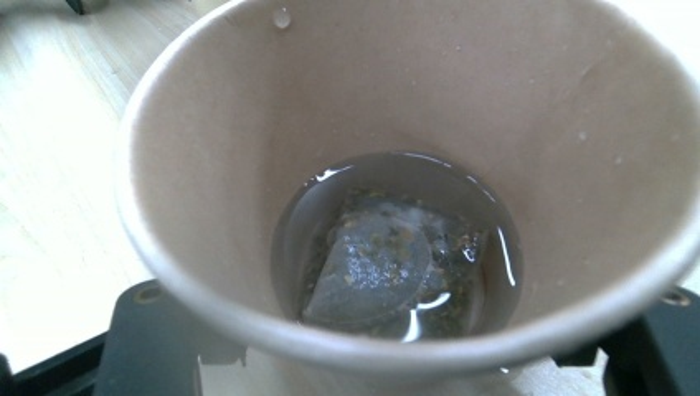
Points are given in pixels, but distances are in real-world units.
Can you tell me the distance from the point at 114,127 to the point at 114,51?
8.3 centimetres

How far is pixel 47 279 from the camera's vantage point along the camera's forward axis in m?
0.133

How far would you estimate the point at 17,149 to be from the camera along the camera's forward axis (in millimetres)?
180

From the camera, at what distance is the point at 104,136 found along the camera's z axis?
180mm

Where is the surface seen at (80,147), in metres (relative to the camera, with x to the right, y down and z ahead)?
(-0.133, -0.025, 0.176)

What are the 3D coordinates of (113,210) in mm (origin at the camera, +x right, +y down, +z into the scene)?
(-99, 5, 149)

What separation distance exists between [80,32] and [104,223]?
0.190 m

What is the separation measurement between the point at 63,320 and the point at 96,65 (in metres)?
0.172

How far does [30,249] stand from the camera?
141 mm

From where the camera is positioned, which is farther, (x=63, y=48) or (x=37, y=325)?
(x=63, y=48)

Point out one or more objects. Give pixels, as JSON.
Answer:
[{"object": "cup", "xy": [413, 165]}, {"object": "tea bag", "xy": [372, 269]}]

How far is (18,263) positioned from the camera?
0.138 metres

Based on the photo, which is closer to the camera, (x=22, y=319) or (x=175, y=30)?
(x=22, y=319)

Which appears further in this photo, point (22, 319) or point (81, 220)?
point (81, 220)

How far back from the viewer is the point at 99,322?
120 millimetres

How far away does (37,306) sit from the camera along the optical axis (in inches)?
4.97

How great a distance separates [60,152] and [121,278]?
0.300 feet

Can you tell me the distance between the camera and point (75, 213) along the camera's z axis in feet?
0.494
